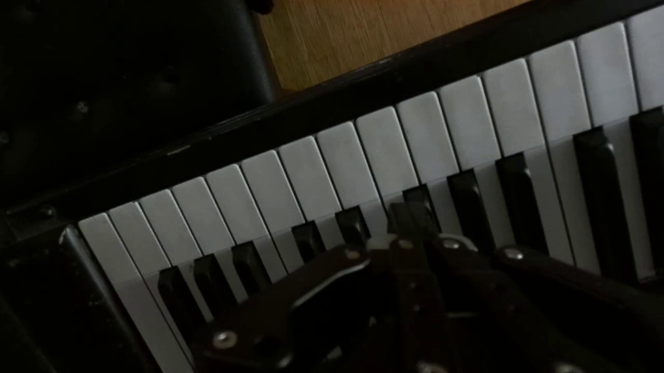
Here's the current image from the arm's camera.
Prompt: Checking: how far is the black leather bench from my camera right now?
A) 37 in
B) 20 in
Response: B

